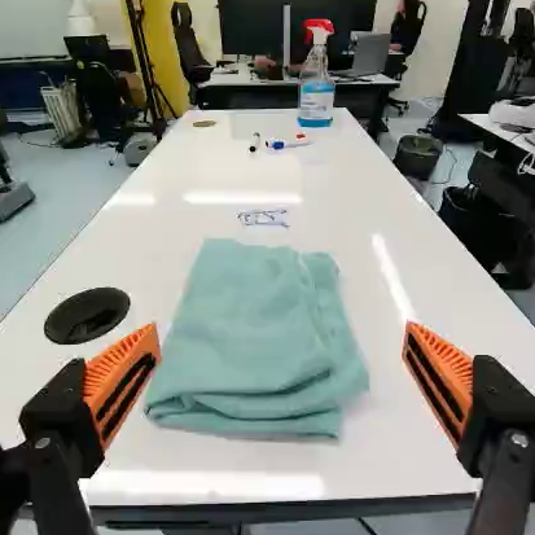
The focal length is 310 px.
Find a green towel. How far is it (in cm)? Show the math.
Pixel: (259, 342)
Endpoints: (168, 330), (361, 353)
Size in the image = √((361 − 168)² + (353 − 330)²) = 194 px
Physical size ≈ 17.7 cm
Depth = focal length × physical size / size in the image = 310 × 17.7 / 194 = 28.3 cm
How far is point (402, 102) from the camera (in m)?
4.161
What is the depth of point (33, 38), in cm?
387.9
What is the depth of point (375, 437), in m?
0.224
